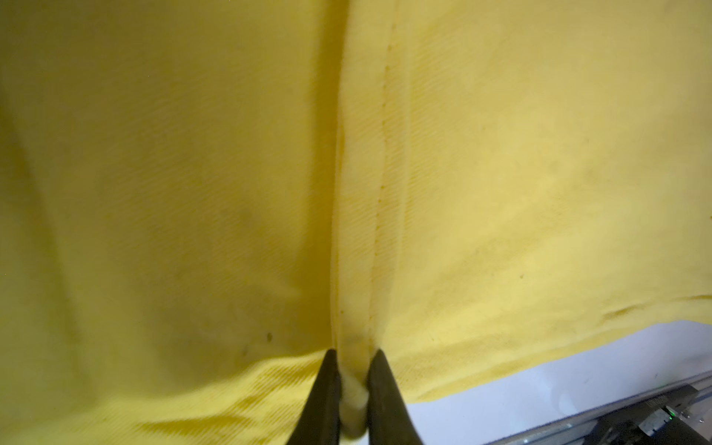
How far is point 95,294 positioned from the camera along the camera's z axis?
65 millimetres

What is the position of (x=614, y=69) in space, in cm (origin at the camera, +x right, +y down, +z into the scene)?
(8.1, -4.4, 7.8)

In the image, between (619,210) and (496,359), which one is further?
(496,359)

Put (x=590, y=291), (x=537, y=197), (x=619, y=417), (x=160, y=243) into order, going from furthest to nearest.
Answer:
(x=619, y=417) → (x=590, y=291) → (x=537, y=197) → (x=160, y=243)

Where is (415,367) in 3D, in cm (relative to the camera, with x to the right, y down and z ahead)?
(2.8, 6.4, 11.6)

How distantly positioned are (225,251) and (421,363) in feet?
0.319

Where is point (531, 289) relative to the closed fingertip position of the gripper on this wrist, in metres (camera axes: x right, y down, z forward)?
(0.078, -0.022, 0.014)

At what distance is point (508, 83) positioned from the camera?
71mm

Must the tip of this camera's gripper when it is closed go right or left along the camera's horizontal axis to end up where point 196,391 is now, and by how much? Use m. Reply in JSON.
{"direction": "left", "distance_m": 0.055}

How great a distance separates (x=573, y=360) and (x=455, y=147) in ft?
0.705

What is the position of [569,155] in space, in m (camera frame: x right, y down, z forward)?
(0.074, -0.021, 0.086)

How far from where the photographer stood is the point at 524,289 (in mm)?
108

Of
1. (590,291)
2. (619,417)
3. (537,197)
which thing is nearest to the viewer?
(537,197)

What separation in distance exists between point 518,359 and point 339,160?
0.146 m

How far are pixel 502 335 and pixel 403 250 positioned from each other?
77 millimetres

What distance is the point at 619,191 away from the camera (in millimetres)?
99

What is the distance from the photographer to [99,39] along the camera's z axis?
51 mm

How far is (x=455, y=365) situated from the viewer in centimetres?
12.3

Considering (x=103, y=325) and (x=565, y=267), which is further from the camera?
(x=565, y=267)

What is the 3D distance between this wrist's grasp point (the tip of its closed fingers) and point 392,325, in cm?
1.9

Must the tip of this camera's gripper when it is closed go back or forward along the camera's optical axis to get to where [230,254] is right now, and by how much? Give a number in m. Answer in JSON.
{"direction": "back", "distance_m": 0.023}

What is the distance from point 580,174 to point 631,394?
33.6cm

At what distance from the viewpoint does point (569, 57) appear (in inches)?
2.85

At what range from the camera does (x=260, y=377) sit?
91 millimetres

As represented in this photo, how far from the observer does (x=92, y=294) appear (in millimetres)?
65

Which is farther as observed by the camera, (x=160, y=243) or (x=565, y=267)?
(x=565, y=267)

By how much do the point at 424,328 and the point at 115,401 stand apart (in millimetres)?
108
